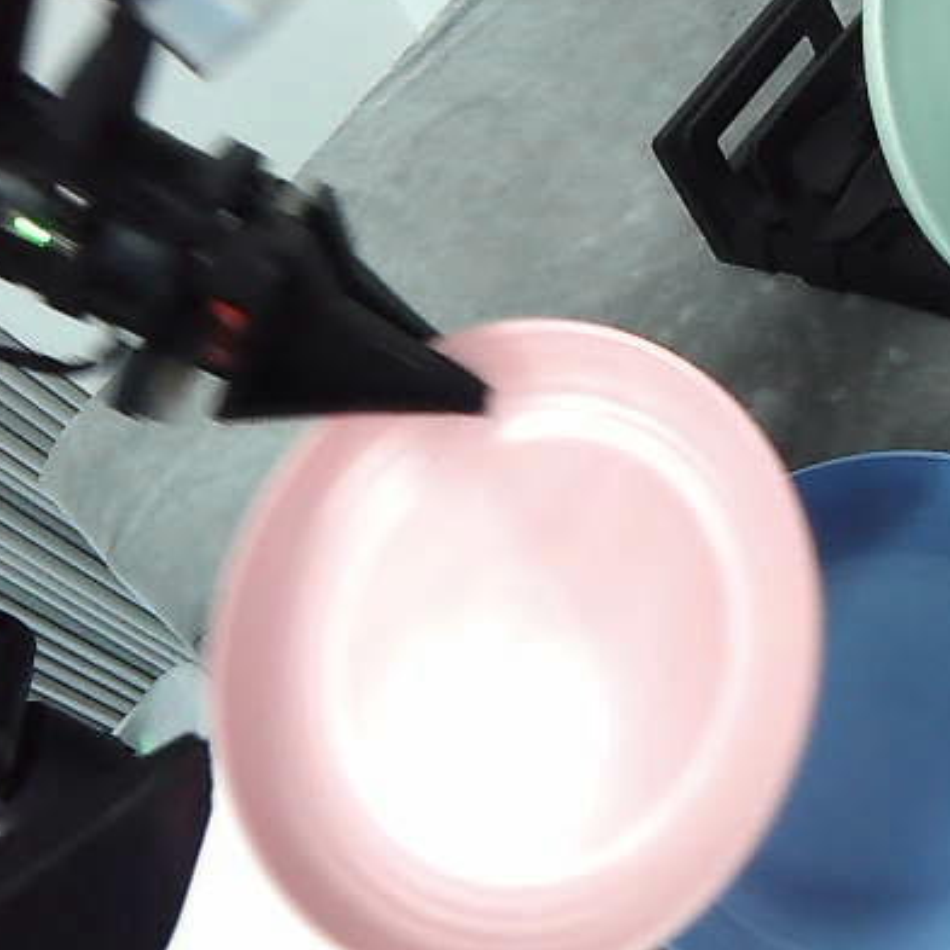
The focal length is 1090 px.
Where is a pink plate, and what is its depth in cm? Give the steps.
Position in the image: (508, 651)
Endpoints: (255, 846), (789, 484)
Size in pixels = √((789 - 255)² + (846 - 484)²) = 645 px
True size ≈ 18.1 cm
Distance = focal length · true size / size in pixels = 1090 · 18.1 / 645 = 30.6 cm
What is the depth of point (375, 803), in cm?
32.9
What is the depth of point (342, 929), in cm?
29.9
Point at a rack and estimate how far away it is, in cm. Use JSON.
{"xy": [777, 146], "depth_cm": 48.7}
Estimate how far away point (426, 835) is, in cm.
32.2
